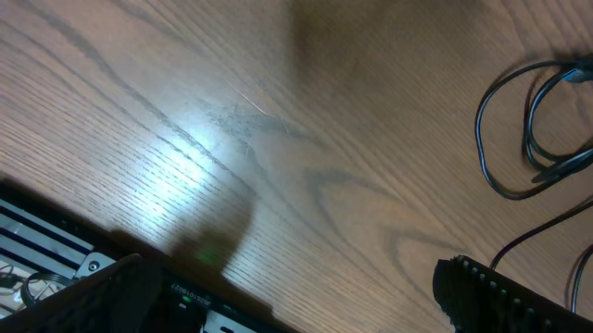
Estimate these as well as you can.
Along the gripper's axis, how far is the black coil at column 480, row 139 ahead of the jaws? Report lengths in cm. Digits only. 21
Sideways distance, fingertips to the black coil at column 480, row 139? Report lengths in cm. right by 18
